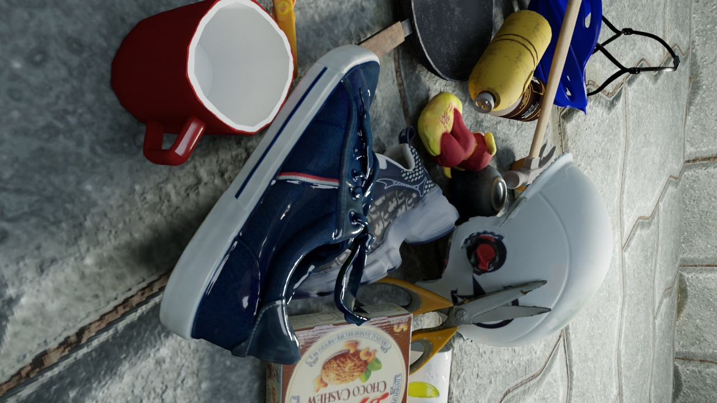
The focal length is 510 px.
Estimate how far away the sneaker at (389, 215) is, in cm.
51.9
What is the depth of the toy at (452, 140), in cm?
67.1
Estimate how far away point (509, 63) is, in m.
0.64
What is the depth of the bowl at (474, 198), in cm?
74.7
